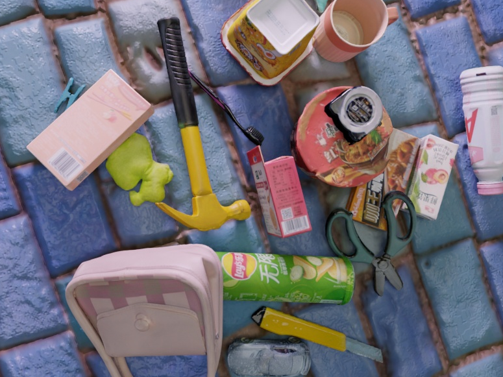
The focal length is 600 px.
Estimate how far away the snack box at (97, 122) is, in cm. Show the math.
Edge pixels: (47, 169), (133, 88)
Actual size ≈ 16.0 cm
Apparent size = √((133 − 47)² + (169 − 88)²) = 118 px
Distance from the camera = focal length × actual size / apparent size = 600 × 16.0 / 118 = 81.4 cm
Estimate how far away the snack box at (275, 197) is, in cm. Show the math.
Edge pixels: (260, 145), (283, 237)
Actual size ≈ 13.3 cm
Apparent size = √((283 − 260)² + (237 − 145)²) = 95 px
Distance from the camera = focal length × actual size / apparent size = 600 × 13.3 / 95 = 84.0 cm
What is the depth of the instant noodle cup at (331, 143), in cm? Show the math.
Edge pixels: (292, 132), (392, 132)
Actual size ≈ 14.3 cm
Apparent size = 392 − 292 = 100 px
Distance from the camera = focal length × actual size / apparent size = 600 × 14.3 / 100 = 85.8 cm
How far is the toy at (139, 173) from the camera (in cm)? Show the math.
Edge pixels: (119, 145), (162, 200)
Actual size ≈ 9.7 cm
Apparent size = √((162 − 119)² + (200 − 145)²) = 70 px
Distance from the camera = focal length × actual size / apparent size = 600 × 9.7 / 70 = 83.1 cm
